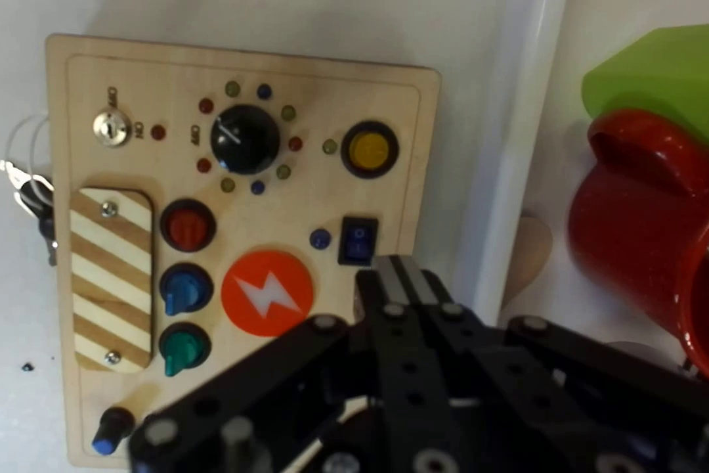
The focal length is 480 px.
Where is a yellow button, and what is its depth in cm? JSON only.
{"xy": [368, 151], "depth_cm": 19.0}
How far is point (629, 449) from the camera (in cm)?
7.5
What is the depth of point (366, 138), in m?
0.19
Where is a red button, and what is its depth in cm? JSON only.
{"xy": [189, 226], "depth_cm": 19.5}
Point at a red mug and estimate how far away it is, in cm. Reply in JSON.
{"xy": [625, 223], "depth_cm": 19.5}
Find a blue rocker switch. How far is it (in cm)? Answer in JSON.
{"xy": [358, 241], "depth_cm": 20.1}
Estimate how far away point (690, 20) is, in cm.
20.9
